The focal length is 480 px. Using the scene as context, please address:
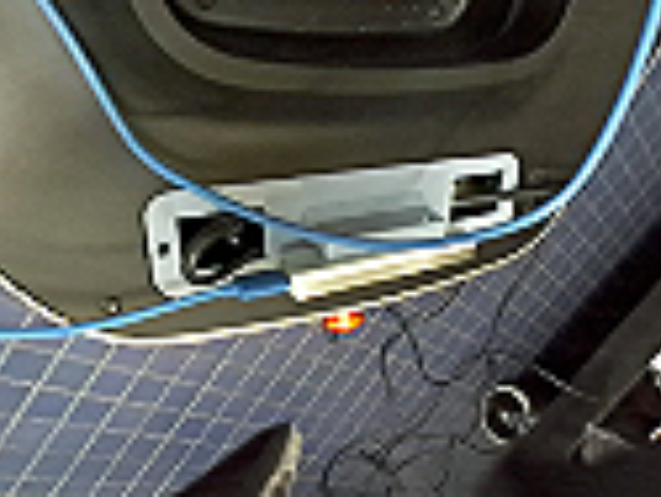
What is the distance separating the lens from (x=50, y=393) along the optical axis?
0.601 metres

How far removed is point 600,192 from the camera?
0.890m

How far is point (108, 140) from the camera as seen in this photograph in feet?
0.640

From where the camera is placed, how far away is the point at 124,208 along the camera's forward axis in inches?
8.21

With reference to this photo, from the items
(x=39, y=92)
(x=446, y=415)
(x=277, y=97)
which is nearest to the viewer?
(x=39, y=92)

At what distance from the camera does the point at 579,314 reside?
3.438ft

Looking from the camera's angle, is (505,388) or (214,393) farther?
(505,388)

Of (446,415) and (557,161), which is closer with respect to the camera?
(557,161)

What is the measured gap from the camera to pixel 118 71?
185mm

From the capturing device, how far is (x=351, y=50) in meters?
0.237

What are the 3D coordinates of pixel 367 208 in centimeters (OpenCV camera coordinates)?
(2.0, -2.1, 25.4)

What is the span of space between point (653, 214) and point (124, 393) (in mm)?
1077

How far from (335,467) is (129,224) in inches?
33.09

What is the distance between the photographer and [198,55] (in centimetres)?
17.5

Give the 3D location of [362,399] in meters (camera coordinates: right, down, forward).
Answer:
(0.059, 0.278, 0.863)

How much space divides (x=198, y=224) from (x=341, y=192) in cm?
7.3

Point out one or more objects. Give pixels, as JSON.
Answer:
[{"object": "blue cable", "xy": [108, 113]}]

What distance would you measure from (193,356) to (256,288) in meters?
0.491
